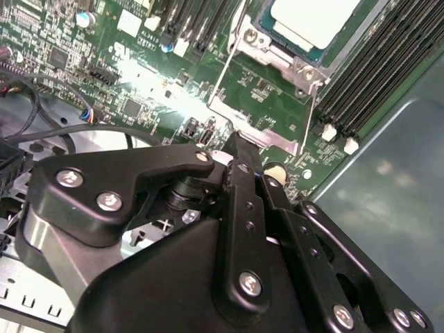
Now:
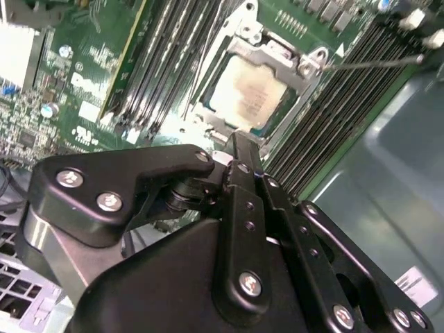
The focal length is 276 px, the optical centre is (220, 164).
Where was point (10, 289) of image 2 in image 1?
hidden
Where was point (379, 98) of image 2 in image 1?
out of view
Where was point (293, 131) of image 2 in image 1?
[361, 50]
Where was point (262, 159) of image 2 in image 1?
[322, 84]
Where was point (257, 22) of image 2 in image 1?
out of view
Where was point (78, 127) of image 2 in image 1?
[116, 43]
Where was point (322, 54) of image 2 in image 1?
out of view
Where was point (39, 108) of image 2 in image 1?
[74, 18]
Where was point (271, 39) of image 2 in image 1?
out of view
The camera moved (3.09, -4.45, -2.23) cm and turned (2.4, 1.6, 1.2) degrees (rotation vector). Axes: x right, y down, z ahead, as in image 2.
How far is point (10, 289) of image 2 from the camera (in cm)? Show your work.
In image 1: hidden, so can't triangulate
Depth by eye ~ 20.9 cm
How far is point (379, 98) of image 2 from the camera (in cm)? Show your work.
In image 1: out of view, so can't triangulate
Depth by eye ~ 19.4 cm
